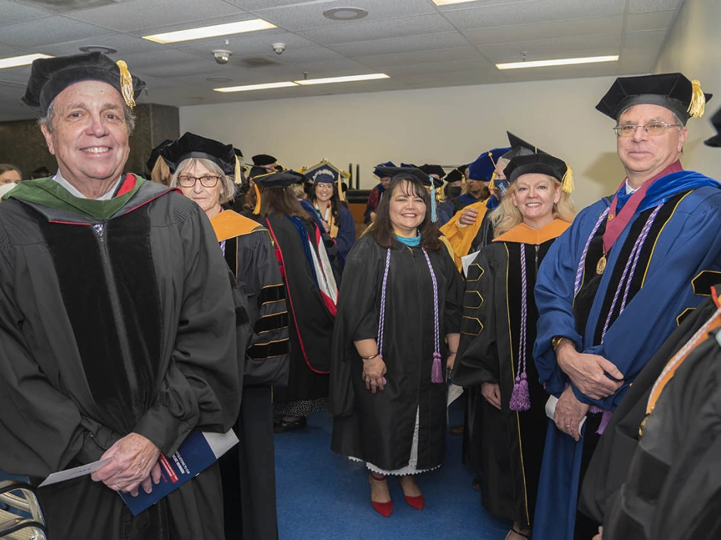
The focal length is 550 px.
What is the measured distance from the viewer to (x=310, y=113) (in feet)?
34.1

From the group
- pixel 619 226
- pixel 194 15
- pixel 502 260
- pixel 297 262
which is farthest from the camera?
pixel 194 15

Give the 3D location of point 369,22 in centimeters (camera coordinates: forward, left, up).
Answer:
(541, -8, 244)

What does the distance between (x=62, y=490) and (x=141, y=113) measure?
421 inches

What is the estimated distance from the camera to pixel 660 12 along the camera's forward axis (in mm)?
5171

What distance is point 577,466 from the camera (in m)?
1.89

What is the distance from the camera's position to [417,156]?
9.64 meters

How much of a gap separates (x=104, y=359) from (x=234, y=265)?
113 centimetres

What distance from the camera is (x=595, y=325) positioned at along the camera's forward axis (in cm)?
181

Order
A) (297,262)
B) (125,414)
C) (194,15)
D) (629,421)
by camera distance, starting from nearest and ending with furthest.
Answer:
1. (629,421)
2. (125,414)
3. (297,262)
4. (194,15)

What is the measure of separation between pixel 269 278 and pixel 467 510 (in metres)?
1.56

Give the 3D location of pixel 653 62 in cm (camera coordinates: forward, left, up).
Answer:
(732, -385, 274)

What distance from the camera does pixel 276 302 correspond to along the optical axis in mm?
2367

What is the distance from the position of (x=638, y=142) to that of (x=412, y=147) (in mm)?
7988

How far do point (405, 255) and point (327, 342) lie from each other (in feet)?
4.05

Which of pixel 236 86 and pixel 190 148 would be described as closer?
pixel 190 148

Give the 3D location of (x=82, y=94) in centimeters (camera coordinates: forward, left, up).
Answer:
(147, 75, 48)

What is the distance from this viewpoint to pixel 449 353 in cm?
293

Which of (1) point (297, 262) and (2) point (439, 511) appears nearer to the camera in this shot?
(2) point (439, 511)

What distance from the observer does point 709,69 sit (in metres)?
3.20

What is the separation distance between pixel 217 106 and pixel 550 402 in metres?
10.6

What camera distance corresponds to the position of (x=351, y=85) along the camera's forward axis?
29.8ft

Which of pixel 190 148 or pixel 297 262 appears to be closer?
pixel 190 148
